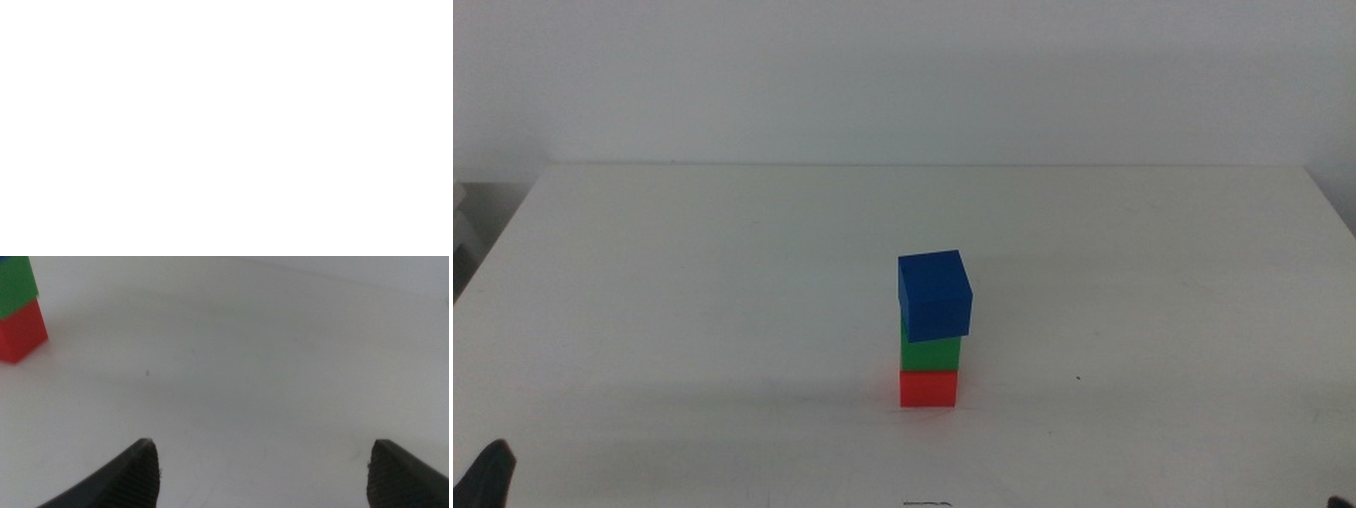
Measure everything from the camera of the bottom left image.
Given the gripper's current pointing direction, how far ahead of the fingertips is the green cube seen at (15,284) in inches?
Answer:
Around 8.8 inches forward.
Relative to the gripper, how far over to the left or right is the red cube seen at (22,332) in inches?
Answer:
About 8.9 inches to the left.
Alignment to the green cube seen at (15,284), two components please: lateral and vertical. In inches, please.
Answer:
8.6 inches to the left and 1.4 inches up in the tool frame.
Along the viewing direction, how far away is the red cube seen at (22,332) in inches?
Answer:
13.6 inches from the camera.
